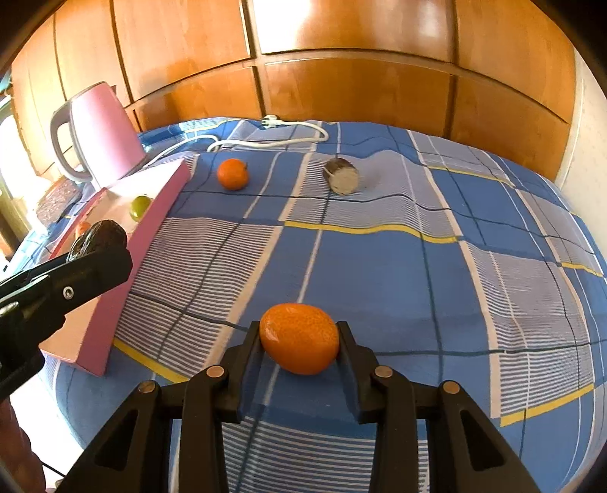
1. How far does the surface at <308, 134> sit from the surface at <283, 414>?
Roughly 0.384 metres
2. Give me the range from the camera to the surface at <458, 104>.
Roughly 0.292 metres
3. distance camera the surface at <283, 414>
Roughly 0.104 metres
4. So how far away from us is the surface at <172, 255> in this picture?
Roughly 0.197 metres
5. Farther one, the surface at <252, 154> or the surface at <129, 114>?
The surface at <129, 114>
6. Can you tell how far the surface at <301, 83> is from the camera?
Roughly 0.353 metres
